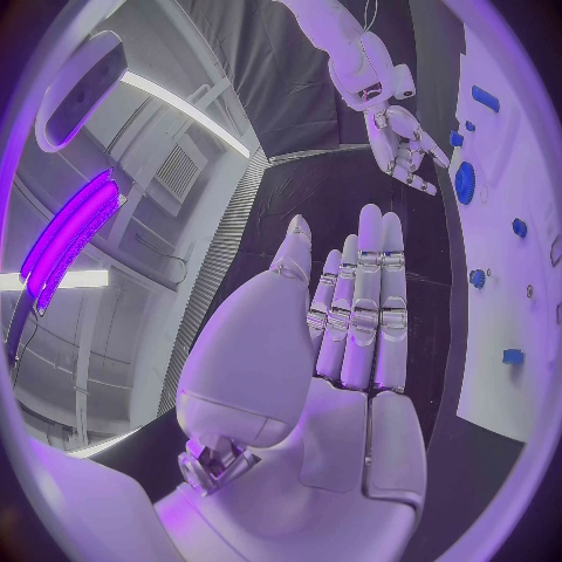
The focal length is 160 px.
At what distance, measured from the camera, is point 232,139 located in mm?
1529

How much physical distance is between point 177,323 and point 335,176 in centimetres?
173.5

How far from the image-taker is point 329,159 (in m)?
1.053

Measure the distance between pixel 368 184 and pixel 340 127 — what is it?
46.5cm

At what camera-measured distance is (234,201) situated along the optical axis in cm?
153.9

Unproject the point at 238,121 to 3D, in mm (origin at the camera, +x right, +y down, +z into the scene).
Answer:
(-744, -2113, 2066)

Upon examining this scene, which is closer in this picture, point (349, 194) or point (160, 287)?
point (349, 194)

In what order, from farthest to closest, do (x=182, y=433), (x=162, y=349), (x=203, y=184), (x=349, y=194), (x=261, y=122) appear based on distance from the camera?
(x=203, y=184) → (x=162, y=349) → (x=261, y=122) → (x=349, y=194) → (x=182, y=433)

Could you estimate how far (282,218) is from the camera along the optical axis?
109.3 centimetres

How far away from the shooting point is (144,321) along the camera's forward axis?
168.2 centimetres

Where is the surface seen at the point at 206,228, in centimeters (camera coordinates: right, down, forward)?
(-87.6, -48.0, 166.0)

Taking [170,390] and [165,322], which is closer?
[170,390]

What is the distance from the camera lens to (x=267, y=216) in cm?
118.8

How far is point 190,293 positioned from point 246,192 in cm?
97.4

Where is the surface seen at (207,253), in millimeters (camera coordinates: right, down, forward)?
(-753, -223, 1474)

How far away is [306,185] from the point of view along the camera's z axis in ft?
3.560

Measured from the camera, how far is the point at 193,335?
118.7 centimetres

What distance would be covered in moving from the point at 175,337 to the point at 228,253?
0.869 meters

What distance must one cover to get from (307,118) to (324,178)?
40.1 centimetres

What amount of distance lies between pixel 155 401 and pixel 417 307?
225.1 cm

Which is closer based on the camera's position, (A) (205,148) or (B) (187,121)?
(B) (187,121)

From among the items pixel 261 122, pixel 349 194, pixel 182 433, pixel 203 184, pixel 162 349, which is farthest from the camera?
pixel 203 184

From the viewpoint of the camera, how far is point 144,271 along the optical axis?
1525mm
